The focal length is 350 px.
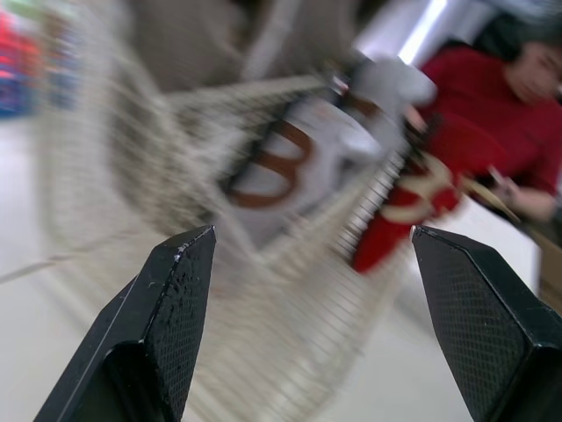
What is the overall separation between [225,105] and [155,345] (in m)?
0.148

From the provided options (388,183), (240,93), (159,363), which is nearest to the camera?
(159,363)

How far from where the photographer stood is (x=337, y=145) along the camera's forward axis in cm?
21.8

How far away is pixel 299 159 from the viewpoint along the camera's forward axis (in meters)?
0.216

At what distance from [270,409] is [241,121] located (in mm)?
196

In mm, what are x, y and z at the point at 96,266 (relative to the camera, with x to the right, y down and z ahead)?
(-143, 45, 264)

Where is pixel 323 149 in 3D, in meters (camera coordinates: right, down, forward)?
(0.026, -0.037, 0.216)

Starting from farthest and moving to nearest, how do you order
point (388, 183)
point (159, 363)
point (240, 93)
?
point (388, 183) → point (240, 93) → point (159, 363)

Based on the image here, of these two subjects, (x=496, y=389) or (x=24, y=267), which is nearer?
(x=496, y=389)

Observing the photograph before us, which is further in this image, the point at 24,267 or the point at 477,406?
the point at 24,267

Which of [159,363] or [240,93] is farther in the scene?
[240,93]

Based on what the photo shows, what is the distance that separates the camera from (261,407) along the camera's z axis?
0.240m

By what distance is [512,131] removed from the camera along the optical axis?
0.977 meters

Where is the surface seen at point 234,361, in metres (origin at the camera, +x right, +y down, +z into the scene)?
(-0.035, 0.114, 0.257)

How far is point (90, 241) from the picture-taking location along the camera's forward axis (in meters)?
0.272

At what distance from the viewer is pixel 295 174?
0.215 m

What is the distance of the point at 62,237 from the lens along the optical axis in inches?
10.48

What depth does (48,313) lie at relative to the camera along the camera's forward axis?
0.233m

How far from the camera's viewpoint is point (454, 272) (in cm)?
7.9

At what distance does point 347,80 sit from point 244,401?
241mm

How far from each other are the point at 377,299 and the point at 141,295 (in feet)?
1.108

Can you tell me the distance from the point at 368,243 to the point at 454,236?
223 mm

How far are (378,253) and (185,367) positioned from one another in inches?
10.08
